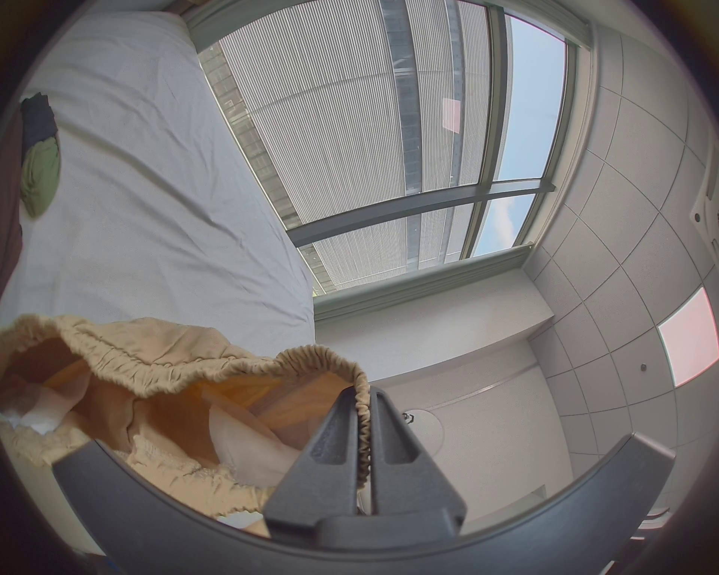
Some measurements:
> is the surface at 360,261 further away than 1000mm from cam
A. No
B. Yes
B
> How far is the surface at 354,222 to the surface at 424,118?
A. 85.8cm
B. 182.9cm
A
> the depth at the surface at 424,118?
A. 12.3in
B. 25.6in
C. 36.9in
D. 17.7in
C
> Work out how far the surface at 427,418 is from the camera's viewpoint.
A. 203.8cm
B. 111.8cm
A
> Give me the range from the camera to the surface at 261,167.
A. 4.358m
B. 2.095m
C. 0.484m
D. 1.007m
D
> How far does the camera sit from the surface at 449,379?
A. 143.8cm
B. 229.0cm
B
